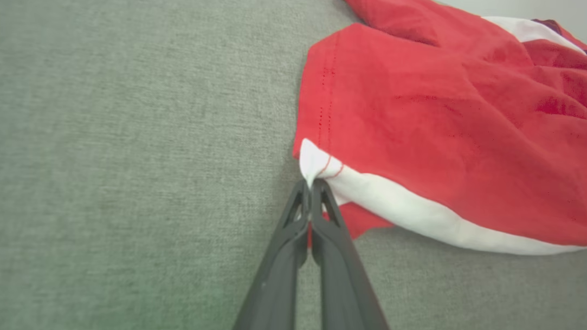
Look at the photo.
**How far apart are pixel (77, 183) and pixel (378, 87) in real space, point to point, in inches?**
About 6.0 inches.

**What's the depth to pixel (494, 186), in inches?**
About 5.9 inches.

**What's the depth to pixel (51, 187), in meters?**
About 0.103 meters.

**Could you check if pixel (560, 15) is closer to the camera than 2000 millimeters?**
Yep.

